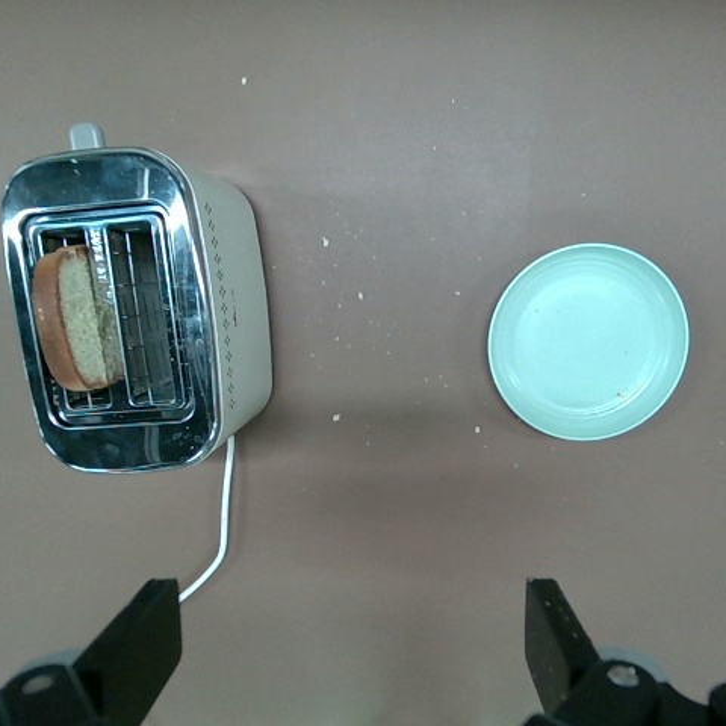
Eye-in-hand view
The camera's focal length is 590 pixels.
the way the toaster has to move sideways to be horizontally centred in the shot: right.
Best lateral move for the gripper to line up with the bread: left.
